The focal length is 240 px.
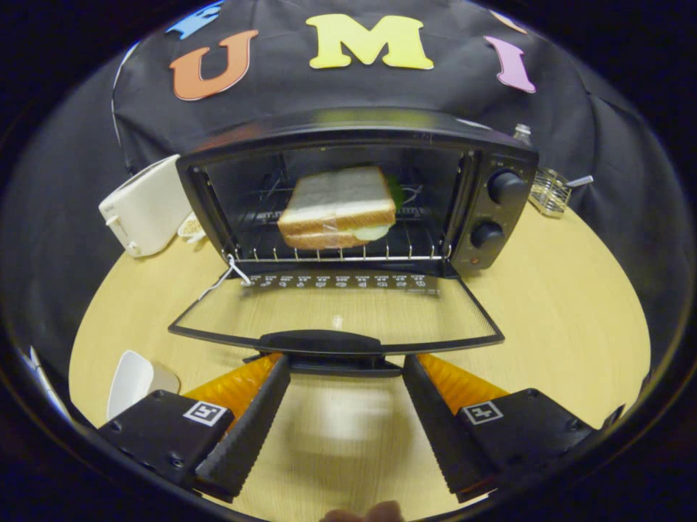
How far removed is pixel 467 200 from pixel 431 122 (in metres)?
0.088

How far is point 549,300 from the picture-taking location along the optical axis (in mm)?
224

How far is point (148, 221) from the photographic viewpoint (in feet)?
0.993

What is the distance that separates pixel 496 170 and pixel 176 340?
39.3cm

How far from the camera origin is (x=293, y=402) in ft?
0.569

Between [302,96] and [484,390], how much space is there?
717mm

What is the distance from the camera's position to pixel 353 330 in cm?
22.9

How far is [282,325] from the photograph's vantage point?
9.31 inches

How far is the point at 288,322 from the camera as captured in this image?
23.9 cm

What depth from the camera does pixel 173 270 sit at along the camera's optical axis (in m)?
0.312

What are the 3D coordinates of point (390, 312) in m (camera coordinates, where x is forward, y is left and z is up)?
(0.242, -0.044, -0.062)

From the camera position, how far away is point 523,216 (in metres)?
0.365

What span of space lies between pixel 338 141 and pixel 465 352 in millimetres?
239

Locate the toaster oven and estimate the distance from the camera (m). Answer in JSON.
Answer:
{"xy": [494, 156], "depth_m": 0.148}

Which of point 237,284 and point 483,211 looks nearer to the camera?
point 483,211

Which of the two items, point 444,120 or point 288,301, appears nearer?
point 444,120

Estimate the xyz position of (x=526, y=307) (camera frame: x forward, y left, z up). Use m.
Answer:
(0.223, -0.216, -0.062)

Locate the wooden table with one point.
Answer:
[552,290]

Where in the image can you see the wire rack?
(342, 255)

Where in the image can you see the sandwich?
(336,209)

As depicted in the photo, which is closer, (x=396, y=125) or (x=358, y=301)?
(x=396, y=125)
